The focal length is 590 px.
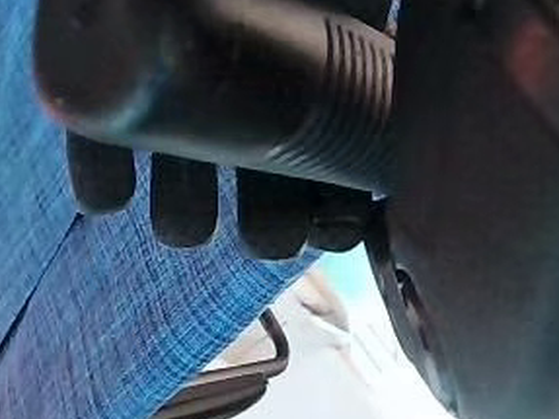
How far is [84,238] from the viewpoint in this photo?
286mm

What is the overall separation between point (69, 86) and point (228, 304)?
0.16m

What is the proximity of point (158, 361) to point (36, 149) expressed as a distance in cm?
17.0

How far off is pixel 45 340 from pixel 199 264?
0.12 m

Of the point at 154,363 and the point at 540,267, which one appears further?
the point at 154,363

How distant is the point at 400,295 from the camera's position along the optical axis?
0.266 feet

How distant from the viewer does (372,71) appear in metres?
0.08

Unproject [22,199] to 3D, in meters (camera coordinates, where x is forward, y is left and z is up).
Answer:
(0.342, 0.154, 0.006)

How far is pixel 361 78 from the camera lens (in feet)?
0.25

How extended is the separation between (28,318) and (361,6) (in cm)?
27.8

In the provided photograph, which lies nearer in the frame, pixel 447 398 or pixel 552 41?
pixel 552 41

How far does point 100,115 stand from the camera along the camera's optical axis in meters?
0.06

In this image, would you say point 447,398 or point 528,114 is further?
point 447,398

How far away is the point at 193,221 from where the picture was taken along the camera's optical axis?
146mm

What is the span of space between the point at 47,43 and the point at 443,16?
0.144 feet

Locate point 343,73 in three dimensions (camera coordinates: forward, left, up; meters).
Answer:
(0.075, -0.008, 0.018)

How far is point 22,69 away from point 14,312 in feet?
0.50

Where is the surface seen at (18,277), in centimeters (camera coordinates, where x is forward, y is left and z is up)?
(33.3, 15.0, -3.9)

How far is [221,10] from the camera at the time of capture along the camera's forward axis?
0.06m

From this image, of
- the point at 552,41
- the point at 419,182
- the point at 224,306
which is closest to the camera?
the point at 552,41

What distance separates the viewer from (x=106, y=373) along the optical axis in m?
0.26

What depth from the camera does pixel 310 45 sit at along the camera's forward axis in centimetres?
7.1

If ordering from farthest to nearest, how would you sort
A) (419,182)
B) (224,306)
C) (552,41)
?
1. (224,306)
2. (419,182)
3. (552,41)
